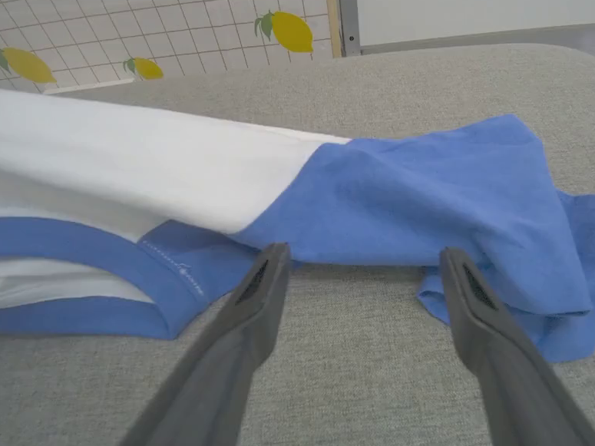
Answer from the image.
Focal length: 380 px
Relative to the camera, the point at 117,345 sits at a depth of 192 millimetres.
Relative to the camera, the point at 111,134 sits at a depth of 190 millimetres.
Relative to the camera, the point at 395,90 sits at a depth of 311 millimetres.
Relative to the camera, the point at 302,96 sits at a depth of 323 millimetres.
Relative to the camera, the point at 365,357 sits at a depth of 167 millimetres.
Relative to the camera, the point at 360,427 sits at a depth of 149 millimetres.
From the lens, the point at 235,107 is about 324 millimetres away.
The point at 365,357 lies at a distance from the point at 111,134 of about 157 millimetres.
